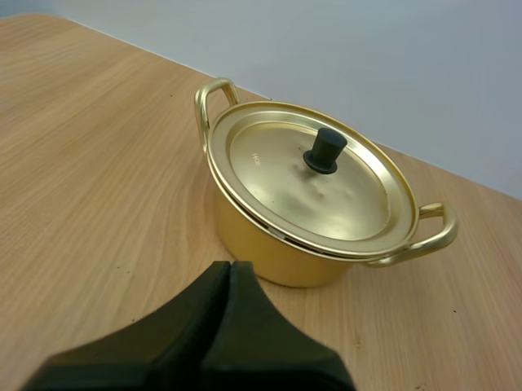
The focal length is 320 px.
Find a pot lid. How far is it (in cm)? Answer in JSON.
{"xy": [325, 191], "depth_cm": 21.8}
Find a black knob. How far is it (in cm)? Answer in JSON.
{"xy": [329, 144], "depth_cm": 21.8}
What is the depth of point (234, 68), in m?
0.441
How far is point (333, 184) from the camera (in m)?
0.225
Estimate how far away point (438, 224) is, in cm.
36.2
